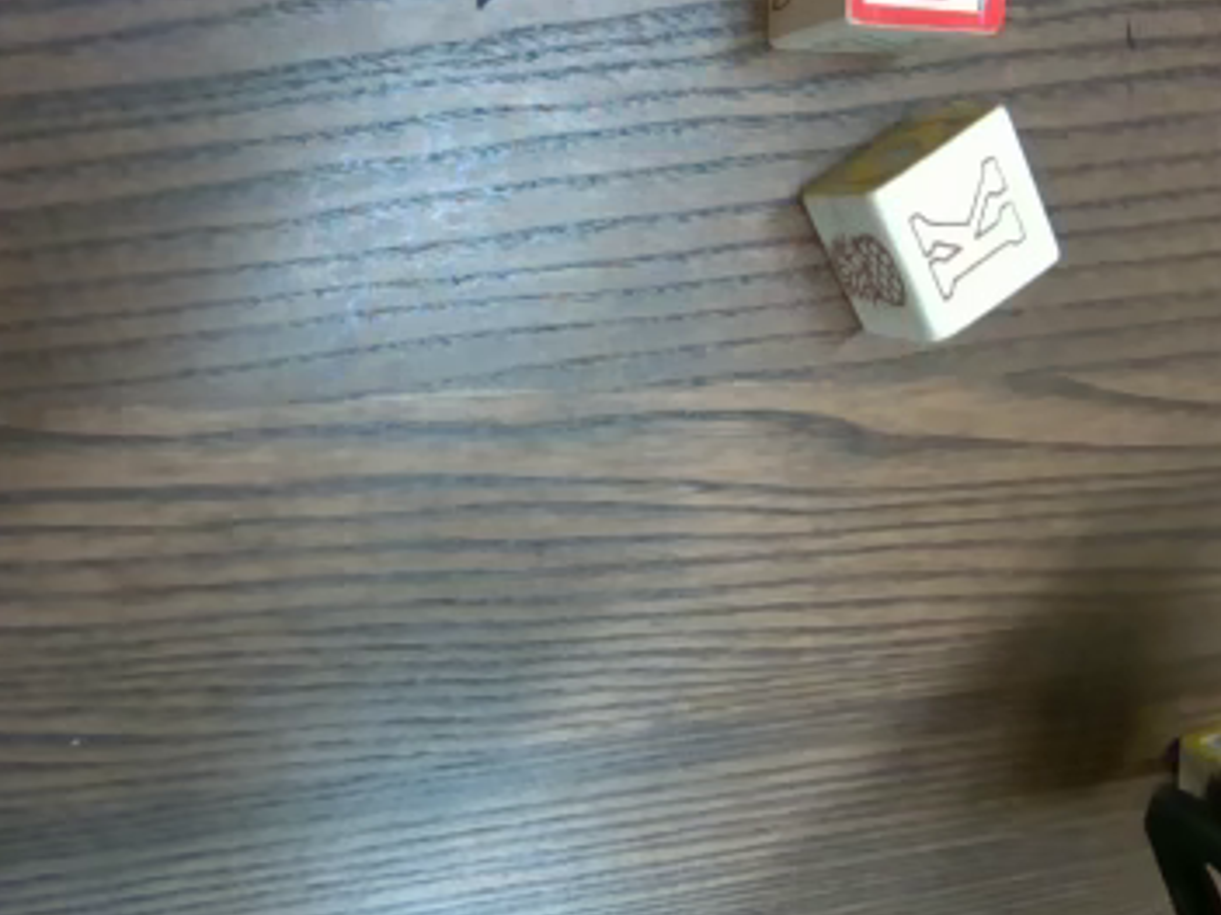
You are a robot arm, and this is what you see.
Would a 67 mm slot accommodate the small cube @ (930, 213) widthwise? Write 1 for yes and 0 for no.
1
